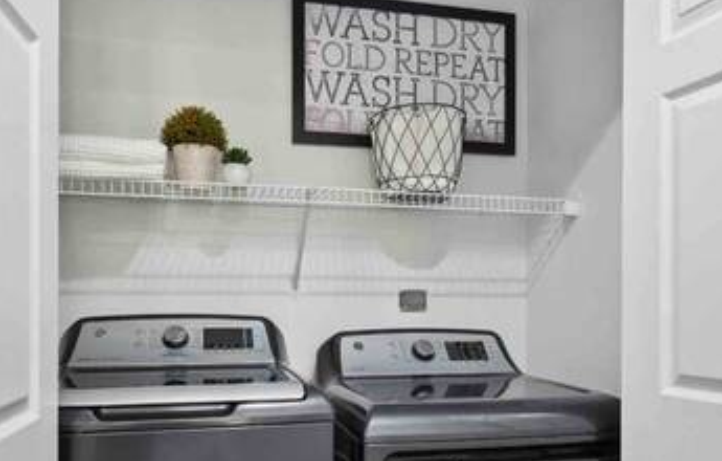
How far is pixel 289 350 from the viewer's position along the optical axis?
7.27 ft

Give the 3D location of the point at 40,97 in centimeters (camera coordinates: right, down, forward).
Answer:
(-58, -24, 126)

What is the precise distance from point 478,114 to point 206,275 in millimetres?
1094

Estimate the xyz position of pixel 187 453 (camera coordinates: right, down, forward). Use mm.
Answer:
(-385, 494, 1474)

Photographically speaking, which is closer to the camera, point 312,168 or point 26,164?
point 26,164

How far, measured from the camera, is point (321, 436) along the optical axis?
5.10 ft

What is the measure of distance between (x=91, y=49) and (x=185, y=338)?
2.98 ft

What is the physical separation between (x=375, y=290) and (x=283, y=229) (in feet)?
1.22

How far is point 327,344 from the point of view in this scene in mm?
2191

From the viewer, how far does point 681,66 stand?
1.52 metres

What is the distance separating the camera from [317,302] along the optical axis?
2257 mm

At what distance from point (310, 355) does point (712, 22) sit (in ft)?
4.68

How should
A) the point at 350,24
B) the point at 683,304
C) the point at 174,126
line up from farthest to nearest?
1. the point at 350,24
2. the point at 174,126
3. the point at 683,304

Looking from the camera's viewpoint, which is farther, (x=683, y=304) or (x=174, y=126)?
(x=174, y=126)

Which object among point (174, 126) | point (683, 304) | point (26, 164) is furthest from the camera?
point (174, 126)

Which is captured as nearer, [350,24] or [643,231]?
[643,231]

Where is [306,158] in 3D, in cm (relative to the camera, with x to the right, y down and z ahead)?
(-18, -23, 229)

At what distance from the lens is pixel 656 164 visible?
1.55 meters

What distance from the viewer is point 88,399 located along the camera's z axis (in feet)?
4.86

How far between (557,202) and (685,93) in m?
0.75

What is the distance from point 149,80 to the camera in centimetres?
216

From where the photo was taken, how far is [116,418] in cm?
147

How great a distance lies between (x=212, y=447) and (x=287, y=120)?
1.15 metres
